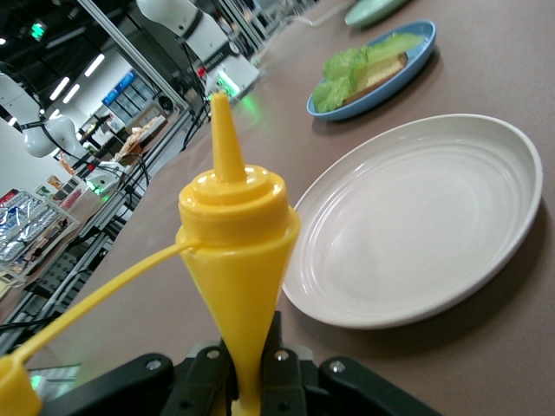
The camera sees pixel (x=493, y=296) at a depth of 7.2in.
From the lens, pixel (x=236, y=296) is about 4.3in away.
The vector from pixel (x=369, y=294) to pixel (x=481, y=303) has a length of 2.6in.
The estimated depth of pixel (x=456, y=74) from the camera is 14.1in.
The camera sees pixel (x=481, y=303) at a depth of 7.2in.
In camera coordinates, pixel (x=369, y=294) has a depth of 9.0in.
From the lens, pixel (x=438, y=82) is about 14.7in away.
